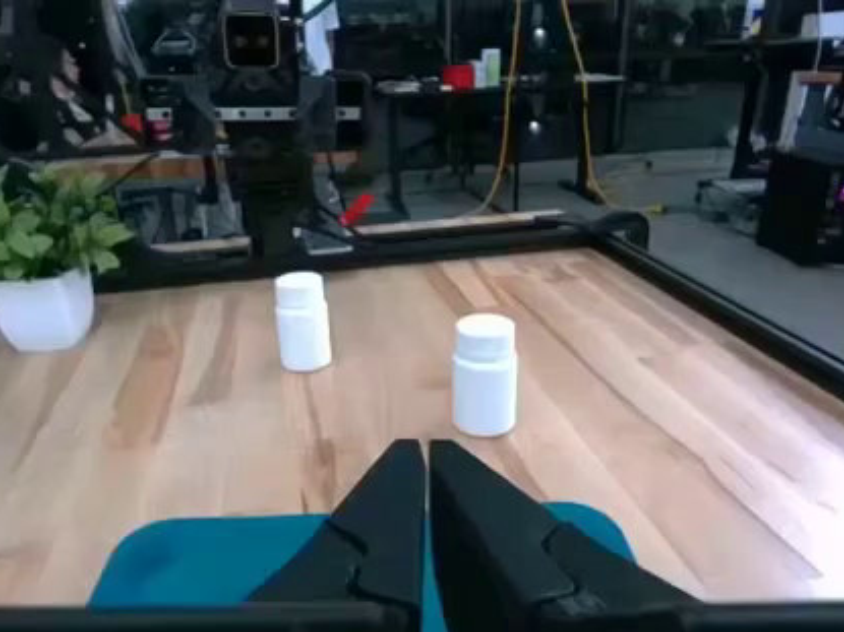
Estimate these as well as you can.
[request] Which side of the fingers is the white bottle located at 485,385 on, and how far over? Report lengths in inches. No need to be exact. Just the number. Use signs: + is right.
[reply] 2
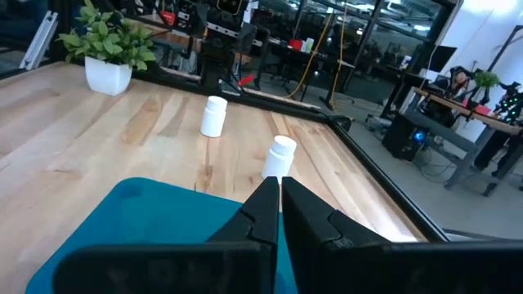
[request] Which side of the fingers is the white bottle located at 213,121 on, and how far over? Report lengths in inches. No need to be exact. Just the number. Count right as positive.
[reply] -4
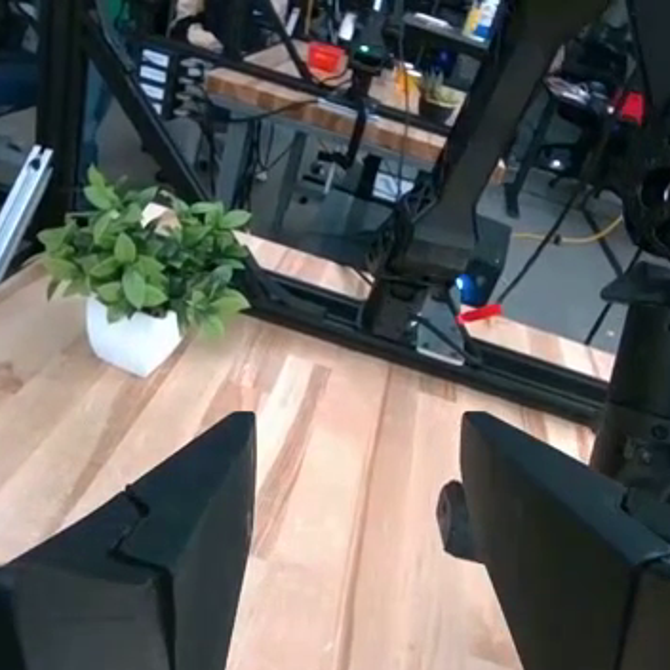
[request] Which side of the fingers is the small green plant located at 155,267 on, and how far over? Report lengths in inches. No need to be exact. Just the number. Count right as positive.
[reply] -5
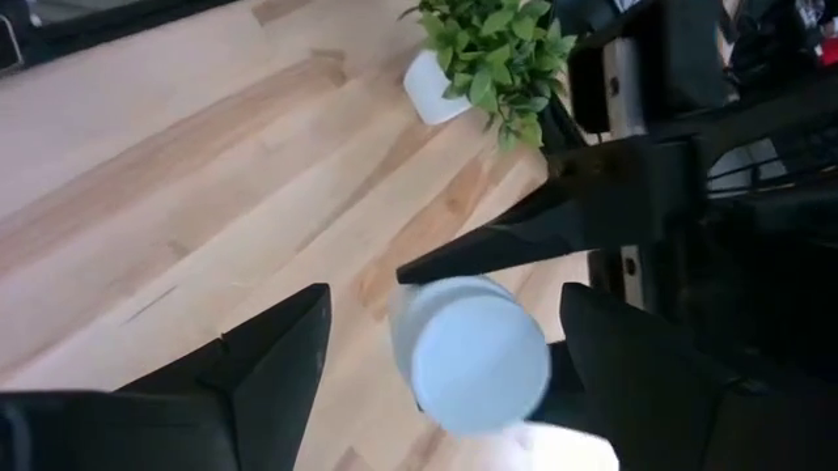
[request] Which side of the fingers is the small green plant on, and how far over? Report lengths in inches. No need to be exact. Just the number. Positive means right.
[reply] 2
